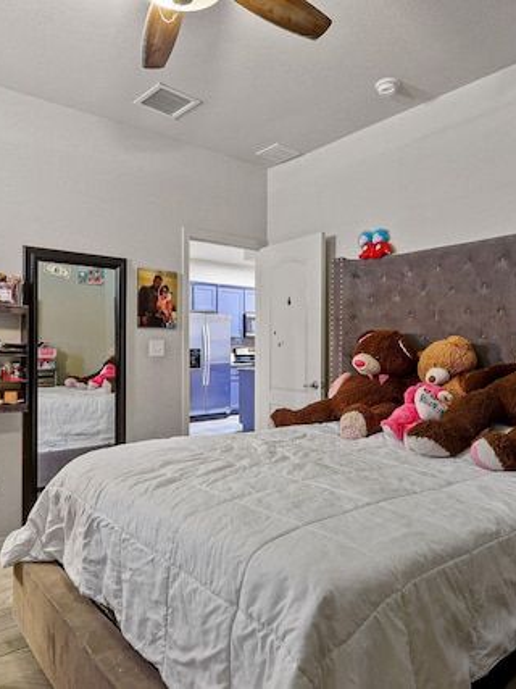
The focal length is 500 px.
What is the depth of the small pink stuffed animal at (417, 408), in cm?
240.0
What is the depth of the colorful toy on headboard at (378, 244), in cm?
331.1
